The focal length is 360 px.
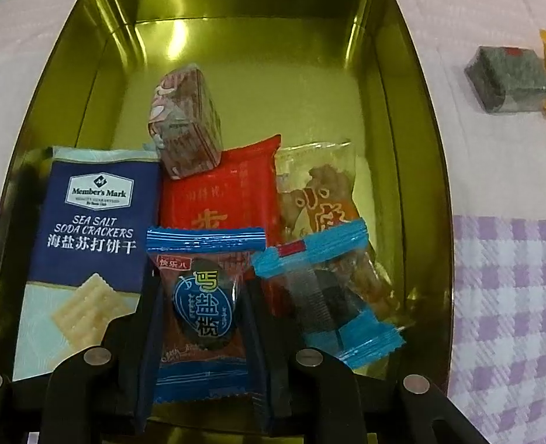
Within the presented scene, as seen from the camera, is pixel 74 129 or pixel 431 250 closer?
pixel 431 250

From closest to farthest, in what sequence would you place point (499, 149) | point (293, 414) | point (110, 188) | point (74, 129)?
point (293, 414)
point (110, 188)
point (74, 129)
point (499, 149)

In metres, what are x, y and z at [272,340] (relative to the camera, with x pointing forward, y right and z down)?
(0.090, 0.001, 0.031)

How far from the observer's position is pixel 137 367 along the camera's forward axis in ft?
0.243

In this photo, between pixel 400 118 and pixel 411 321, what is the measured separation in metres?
0.098

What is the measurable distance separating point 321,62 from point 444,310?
15.5 centimetres

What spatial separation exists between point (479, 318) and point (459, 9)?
0.742 feet

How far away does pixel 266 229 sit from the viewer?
0.144 metres

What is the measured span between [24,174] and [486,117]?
261 mm

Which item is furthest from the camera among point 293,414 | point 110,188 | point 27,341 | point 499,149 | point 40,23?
point 40,23

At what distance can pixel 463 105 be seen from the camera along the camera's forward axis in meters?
0.198

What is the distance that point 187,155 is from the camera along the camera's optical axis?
14.6 centimetres

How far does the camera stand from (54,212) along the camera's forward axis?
13.4 cm

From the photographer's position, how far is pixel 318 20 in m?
0.207

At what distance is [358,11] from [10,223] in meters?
0.226

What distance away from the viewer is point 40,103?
0.136 metres

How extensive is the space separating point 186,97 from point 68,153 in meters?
0.064

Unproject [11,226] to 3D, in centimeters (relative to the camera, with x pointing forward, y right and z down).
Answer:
(12.2, -10.9, 0.4)

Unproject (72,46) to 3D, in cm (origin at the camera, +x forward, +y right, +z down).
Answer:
(15.5, -10.5, -9.5)

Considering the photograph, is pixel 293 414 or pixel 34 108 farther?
pixel 34 108

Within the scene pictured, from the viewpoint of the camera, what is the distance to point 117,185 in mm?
143

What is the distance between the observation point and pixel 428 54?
0.208 metres

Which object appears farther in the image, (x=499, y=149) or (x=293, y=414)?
(x=499, y=149)
